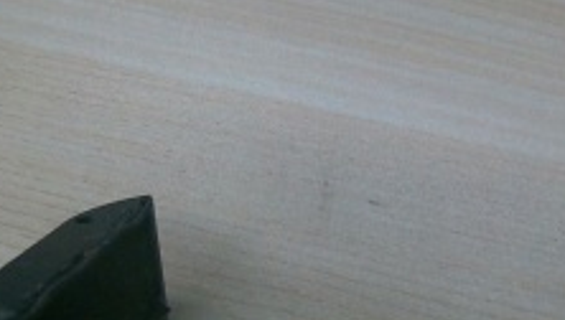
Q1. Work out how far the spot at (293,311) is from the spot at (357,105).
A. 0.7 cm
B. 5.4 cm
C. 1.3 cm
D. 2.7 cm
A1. B

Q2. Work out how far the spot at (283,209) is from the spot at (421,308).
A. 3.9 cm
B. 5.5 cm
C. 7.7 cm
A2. A

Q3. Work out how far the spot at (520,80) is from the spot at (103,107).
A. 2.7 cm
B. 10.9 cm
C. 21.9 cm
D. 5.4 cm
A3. B

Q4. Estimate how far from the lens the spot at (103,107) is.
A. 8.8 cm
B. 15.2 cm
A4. B

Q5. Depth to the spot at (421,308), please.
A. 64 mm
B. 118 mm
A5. B

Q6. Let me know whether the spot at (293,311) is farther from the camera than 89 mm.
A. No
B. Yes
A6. B

